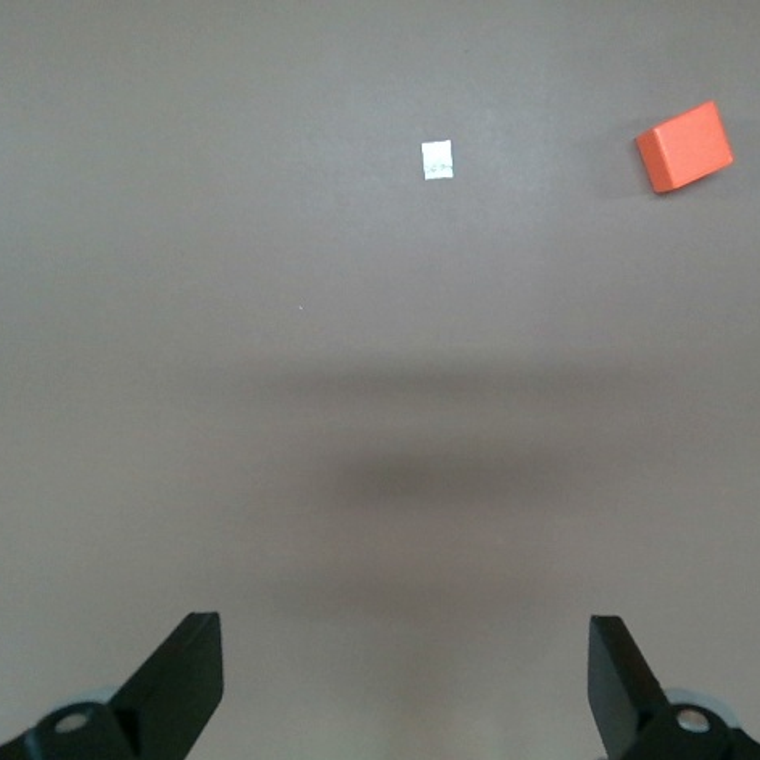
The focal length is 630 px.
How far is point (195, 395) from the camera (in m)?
0.571
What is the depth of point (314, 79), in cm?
50.9
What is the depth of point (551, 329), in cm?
55.5
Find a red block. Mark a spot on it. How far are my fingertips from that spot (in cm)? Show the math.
Where the fingertips would meet: at (407, 629), depth ≈ 16.4 cm
Red block: at (686, 148), depth ≈ 47.4 cm
Ahead = object depth - fingertip depth = 47.4 - 16.4 = 31.0 cm
Right of the fingertips ≈ 19.4 cm
Down from the fingertips ≈ -24.9 cm
Total distance = √(ahead² + right² + down²) = √(31.0² + 19.4² + (-24.9)²) = 44.2 cm
